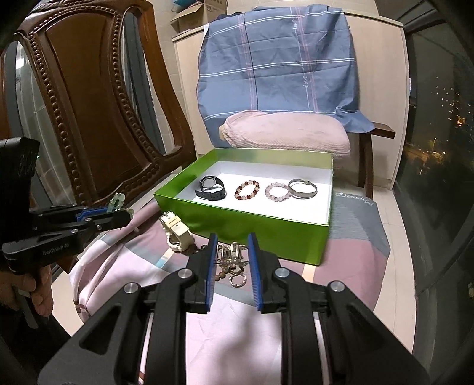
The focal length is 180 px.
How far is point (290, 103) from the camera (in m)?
0.907
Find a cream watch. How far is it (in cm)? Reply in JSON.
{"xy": [176, 234], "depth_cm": 23.3}
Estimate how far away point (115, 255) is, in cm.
26.4
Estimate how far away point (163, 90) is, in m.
0.354
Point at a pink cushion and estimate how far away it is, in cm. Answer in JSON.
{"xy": [284, 135], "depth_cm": 42.8}
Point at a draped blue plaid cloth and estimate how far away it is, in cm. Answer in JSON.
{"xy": [275, 59], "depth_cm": 81.7}
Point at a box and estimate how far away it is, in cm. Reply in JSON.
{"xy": [237, 219], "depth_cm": 22.7}
